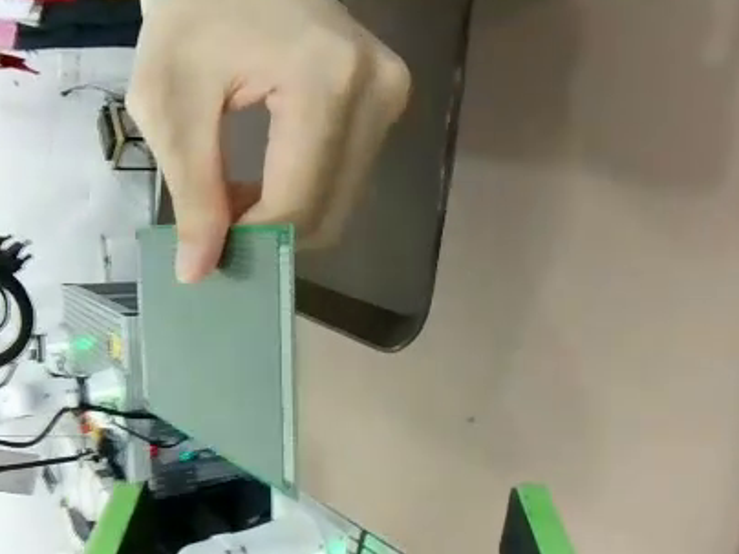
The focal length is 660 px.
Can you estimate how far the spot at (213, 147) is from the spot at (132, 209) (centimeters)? 298.5 centimeters
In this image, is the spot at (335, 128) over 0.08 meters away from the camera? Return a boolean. true
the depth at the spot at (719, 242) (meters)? 0.422 meters
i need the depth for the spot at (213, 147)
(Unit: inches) 8.2 inches
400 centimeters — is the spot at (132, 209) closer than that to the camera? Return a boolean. true
